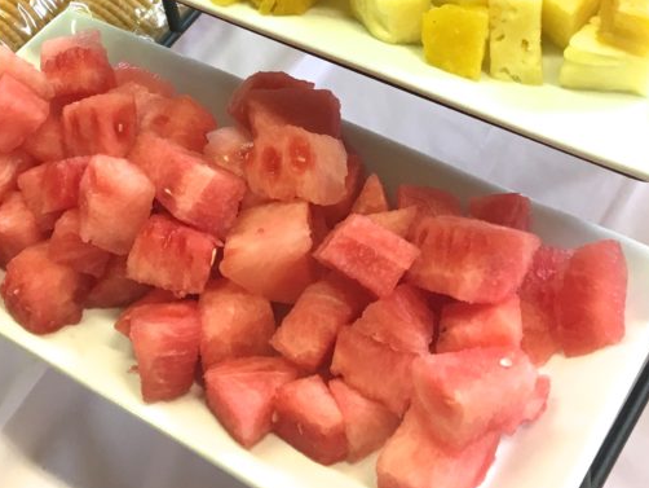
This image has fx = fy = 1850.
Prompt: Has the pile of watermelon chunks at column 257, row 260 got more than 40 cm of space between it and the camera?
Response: Yes.

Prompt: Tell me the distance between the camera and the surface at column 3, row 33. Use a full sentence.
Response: The surface at column 3, row 33 lies at roughly 96.2 cm from the camera.

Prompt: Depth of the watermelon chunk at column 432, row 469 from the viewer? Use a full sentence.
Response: Seen from the camera, the watermelon chunk at column 432, row 469 lies at a depth of 69.0 cm.

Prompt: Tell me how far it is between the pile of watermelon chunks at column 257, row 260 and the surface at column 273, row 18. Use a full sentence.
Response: Going straight from the pile of watermelon chunks at column 257, row 260 to the surface at column 273, row 18 covers 10.0 cm.

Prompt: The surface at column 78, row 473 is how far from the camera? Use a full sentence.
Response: From the lens, the surface at column 78, row 473 is about 82.1 cm away.

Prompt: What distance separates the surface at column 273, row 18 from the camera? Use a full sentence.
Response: The surface at column 273, row 18 appears at a camera distance of 76.3 cm.

